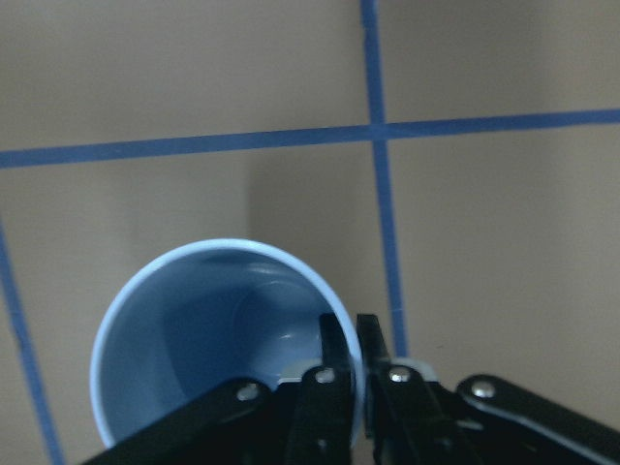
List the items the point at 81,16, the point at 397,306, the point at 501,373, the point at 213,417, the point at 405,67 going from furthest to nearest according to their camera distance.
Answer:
the point at 501,373, the point at 397,306, the point at 405,67, the point at 81,16, the point at 213,417

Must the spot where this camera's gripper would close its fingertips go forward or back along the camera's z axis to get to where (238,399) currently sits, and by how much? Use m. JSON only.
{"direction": "back", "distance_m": 0.057}

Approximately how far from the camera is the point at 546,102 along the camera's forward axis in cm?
29.8

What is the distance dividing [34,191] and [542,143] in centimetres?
31.9

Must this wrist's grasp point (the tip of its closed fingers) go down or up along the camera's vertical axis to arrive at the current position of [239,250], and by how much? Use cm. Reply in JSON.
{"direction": "up", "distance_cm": 3.2}

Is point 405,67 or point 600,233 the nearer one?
point 405,67

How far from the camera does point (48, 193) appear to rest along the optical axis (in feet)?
0.86

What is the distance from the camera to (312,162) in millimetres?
283

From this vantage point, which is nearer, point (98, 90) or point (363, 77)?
point (98, 90)

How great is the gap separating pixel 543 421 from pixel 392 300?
0.696 feet

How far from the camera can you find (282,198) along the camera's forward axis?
0.931 ft

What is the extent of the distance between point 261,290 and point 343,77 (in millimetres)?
140

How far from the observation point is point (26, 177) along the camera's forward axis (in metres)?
0.26

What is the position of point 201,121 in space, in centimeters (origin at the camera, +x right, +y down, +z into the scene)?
(-6.9, -6.5, 26.8)

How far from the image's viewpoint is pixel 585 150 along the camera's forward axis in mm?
309

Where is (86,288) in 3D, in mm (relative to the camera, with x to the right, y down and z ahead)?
(-140, 35, 274)

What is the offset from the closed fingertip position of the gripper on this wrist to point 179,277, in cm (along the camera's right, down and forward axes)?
(-6.3, -2.1, 1.1)

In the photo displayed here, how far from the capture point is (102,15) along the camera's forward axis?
0.25 metres

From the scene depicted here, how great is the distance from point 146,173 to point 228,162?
1.89 inches

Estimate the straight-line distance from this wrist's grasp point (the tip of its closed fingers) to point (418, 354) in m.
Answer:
0.17

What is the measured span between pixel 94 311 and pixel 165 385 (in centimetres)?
12.7

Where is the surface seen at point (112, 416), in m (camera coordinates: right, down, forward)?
(-0.067, 0.061, 0.148)

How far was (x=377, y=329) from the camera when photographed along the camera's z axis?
14.1cm

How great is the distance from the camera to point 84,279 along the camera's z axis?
273 millimetres

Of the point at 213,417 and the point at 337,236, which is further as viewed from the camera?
the point at 337,236

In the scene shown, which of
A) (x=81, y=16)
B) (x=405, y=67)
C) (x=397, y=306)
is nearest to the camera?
(x=81, y=16)

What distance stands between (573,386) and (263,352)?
0.823 ft
